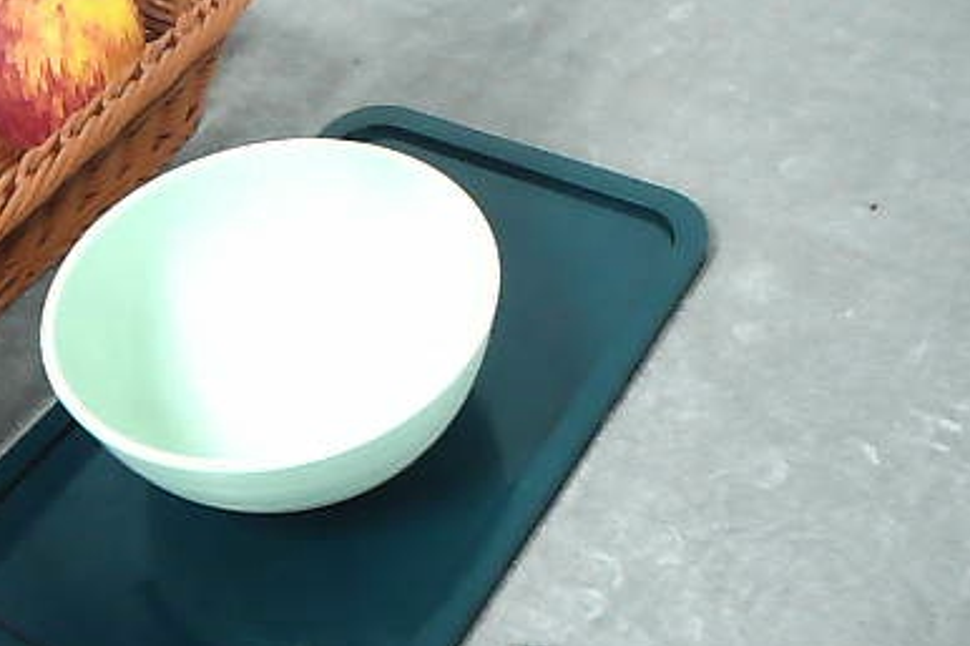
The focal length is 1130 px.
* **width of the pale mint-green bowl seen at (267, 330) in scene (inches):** 5
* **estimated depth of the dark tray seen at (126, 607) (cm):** 34
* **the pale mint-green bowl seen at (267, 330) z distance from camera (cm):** 37
